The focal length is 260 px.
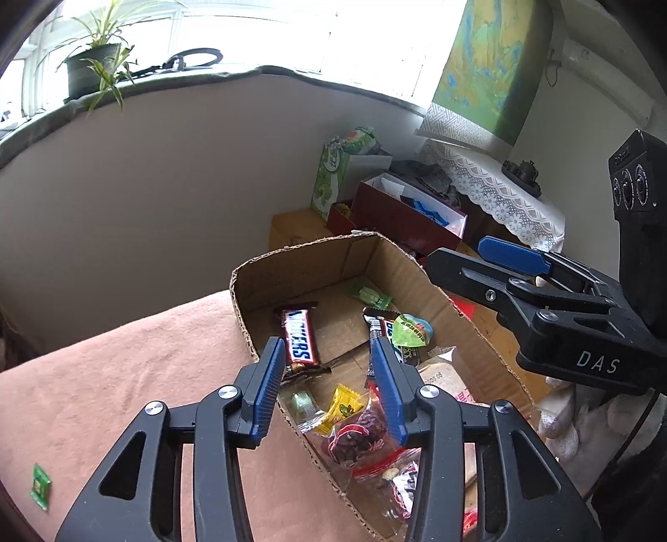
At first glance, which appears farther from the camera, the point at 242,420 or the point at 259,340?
the point at 259,340

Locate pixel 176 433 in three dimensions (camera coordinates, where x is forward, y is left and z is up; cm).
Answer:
(6.0, 4.9, -5.0)

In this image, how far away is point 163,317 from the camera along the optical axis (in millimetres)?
211

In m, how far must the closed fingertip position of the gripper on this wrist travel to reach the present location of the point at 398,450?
0.096

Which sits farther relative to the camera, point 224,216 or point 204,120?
point 224,216

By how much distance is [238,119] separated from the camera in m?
0.492

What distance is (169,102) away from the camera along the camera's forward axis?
0.359 metres

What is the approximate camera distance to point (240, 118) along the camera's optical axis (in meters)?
0.493

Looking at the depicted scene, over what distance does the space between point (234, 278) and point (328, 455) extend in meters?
0.147

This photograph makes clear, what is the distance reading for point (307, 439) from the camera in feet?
0.523

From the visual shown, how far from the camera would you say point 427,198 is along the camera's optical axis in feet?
2.417

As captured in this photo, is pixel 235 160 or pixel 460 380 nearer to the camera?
pixel 460 380

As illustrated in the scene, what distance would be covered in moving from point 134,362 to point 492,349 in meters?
0.320

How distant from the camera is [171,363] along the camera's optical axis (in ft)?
0.606

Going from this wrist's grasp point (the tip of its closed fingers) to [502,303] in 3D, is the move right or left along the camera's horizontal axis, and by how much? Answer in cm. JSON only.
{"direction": "right", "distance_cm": 6.9}

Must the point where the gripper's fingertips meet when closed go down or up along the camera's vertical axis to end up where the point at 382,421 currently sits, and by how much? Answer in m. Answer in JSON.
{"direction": "down", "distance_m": 0.054}

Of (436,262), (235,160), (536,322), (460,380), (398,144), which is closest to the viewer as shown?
(536,322)

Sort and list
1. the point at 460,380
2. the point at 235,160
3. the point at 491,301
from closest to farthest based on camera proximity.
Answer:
the point at 491,301, the point at 460,380, the point at 235,160

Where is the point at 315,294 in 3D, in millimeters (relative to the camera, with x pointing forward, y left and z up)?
(271, 14, -18)

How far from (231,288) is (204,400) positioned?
0.119m

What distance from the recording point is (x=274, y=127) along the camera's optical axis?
1.862 feet

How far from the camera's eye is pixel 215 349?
207mm

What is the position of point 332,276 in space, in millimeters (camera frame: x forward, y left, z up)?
(276, -4, 1)

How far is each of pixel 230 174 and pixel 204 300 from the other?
0.471 m

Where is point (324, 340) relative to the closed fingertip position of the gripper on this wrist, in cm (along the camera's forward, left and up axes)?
(10.3, 0.3, -2.4)

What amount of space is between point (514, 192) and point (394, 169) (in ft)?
1.546

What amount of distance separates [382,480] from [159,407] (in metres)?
0.142
